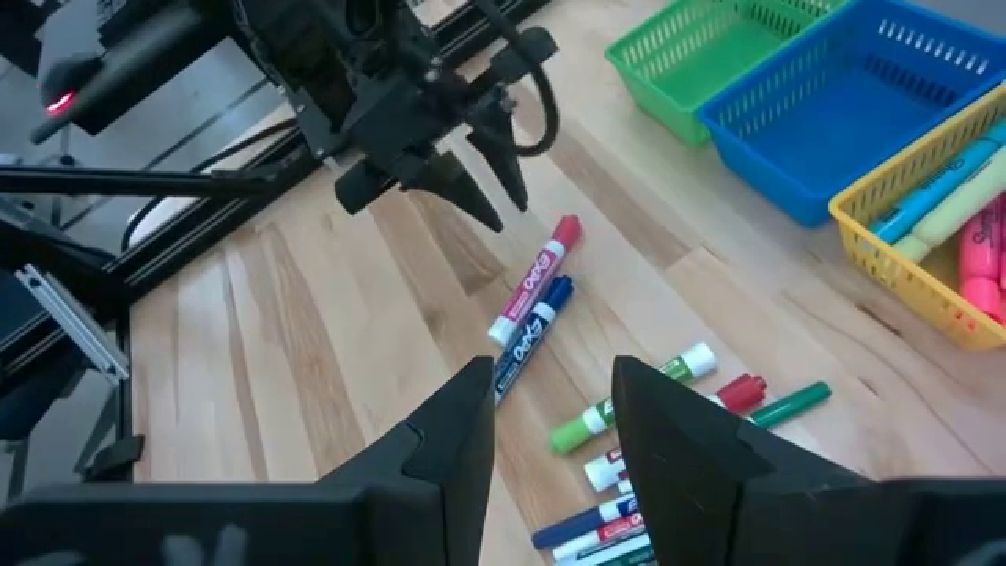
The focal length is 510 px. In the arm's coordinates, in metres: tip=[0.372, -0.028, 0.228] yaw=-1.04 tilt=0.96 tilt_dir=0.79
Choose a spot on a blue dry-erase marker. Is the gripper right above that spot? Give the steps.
Blue dry-erase marker: at (528, 335)
Where the gripper would land: (664, 518)
Offset right in the image ≈ -0.076 m
Offset up in the image ≈ 0.125 m
Image right, in the arm's axes = (cos(yaw), sin(yaw)) = (cos(-1.04), sin(-1.04)) = (0.506, -0.862)
Image up, in the arm's axes = (-sin(yaw), cos(yaw)) = (0.862, 0.506)
Move = offset right × image right + offset up × image up = -0.076 × (0.506, -0.862) + 0.125 × (0.862, 0.506) = (0.069, 0.129) m
Target = tip + move = (0.372, -0.028) + (0.069, 0.129) = (0.441, 0.101) m
Length of the move = √(0.069² + 0.129²) = 0.146 m
Lined up (within 0.02 m)? 0.146 ≥ 0.02, so no
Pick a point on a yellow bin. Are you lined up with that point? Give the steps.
Yellow bin: at (923, 283)
Where the gripper would land: (664, 518)
Offset right in the image ≈ 0.154 m
Offset up in the image ≈ 0.100 m
Image right, in the arm's axes = (cos(yaw), sin(yaw)) = (cos(-1.04), sin(-1.04)) = (0.506, -0.862)
Image up, in the arm's axes = (-sin(yaw), cos(yaw)) = (0.862, 0.506)
Move = offset right × image right + offset up × image up = 0.154 × (0.506, -0.862) + 0.100 × (0.862, 0.506) = (0.164, -0.082) m
Target = tip + move = (0.372, -0.028) + (0.164, -0.082) = (0.536, -0.110) m
Length of the move = √(0.164² + (-0.082)²) = 0.183 m
Lined up (within 0.02 m)? 0.183 ≥ 0.02, so no
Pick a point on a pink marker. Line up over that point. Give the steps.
Pink marker: at (543, 269)
Where the gripper would land: (664, 518)
Offset right in the image ≈ -0.063 m
Offset up in the image ≈ 0.179 m
Image right, in the arm's axes = (cos(yaw), sin(yaw)) = (cos(-1.04), sin(-1.04)) = (0.506, -0.862)
Image up, in the arm's axes = (-sin(yaw), cos(yaw)) = (0.862, 0.506)
Move = offset right × image right + offset up × image up = -0.063 × (0.506, -0.862) + 0.179 × (0.862, 0.506) = (0.122, 0.145) m
Target = tip + move = (0.372, -0.028) + (0.122, 0.145) = (0.494, 0.117) m
Length of the move = √(0.122² + 0.145²) = 0.189 m
Lined up already (within 0.02 m)? 0.189 ≥ 0.02, so no
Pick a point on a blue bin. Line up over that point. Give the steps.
Blue bin: at (892, 65)
Where the gripper would land: (664, 518)
Offset right in the image ≈ 0.210 m
Offset up in the image ≈ 0.288 m
Image right, in the arm's axes = (cos(yaw), sin(yaw)) = (cos(-1.04), sin(-1.04)) = (0.506, -0.862)
Image up, in the arm's axes = (-sin(yaw), cos(yaw)) = (0.862, 0.506)
Move = offset right × image right + offset up × image up = 0.210 × (0.506, -0.862) + 0.288 × (0.862, 0.506) = (0.355, -0.035) m
Target = tip + move = (0.372, -0.028) + (0.355, -0.035) = (0.727, -0.063) m
Length of the move = √(0.355² + (-0.035)²) = 0.357 m
Lined up already (within 0.02 m)? 0.357 ≥ 0.02, so no
